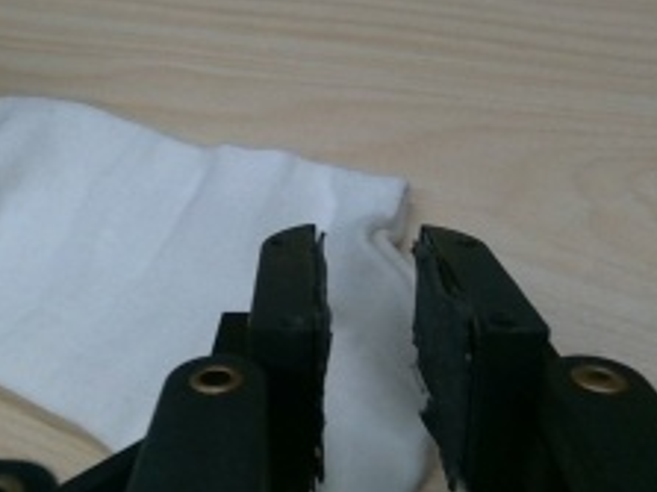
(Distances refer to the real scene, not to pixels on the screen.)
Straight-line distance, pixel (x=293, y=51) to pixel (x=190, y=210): 6.4 centimetres.
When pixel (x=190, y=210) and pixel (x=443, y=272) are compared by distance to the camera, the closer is pixel (x=443, y=272).
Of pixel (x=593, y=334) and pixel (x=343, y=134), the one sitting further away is pixel (x=343, y=134).
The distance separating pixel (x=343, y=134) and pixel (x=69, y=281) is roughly 8.4 centimetres.
